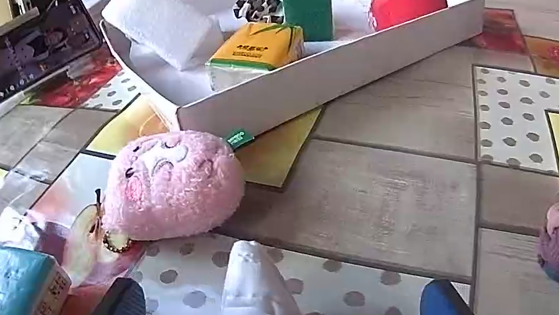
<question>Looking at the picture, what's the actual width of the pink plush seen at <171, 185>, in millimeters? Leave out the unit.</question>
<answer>68</answer>
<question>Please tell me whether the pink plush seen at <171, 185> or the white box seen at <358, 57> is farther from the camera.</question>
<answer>white box</answer>
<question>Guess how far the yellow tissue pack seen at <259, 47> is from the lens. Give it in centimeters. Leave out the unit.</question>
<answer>29.0</answer>
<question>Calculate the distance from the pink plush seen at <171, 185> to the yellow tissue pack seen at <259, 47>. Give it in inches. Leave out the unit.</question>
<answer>5.9</answer>
